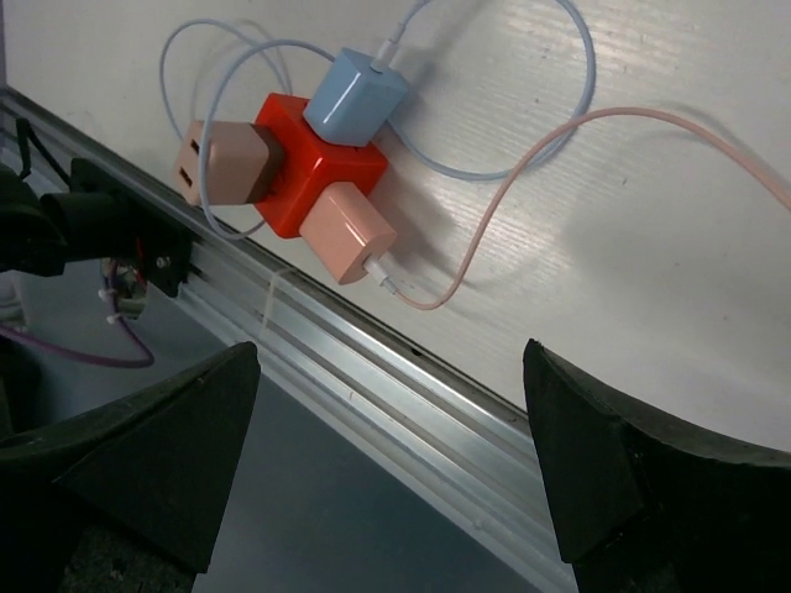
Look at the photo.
(1) Based on the image, is the blue charger more than 3 centimetres across?
[A] Yes [B] No
Solution: A
(2) Looking at this image, is the plug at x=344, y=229 too wide for a gripper whose fingers open to 9 centimetres?
[A] Yes [B] No
Solution: B
(3) what move in the camera's directions, left/right, up/down and forward/back, gets the blue charger at x=355, y=99 to where the plug at x=344, y=229 is?
[A] left by 0.7 centimetres, up by 6.5 centimetres, forward by 1.4 centimetres [B] left by 0.7 centimetres, down by 6.5 centimetres, forward by 1.4 centimetres
Solution: B
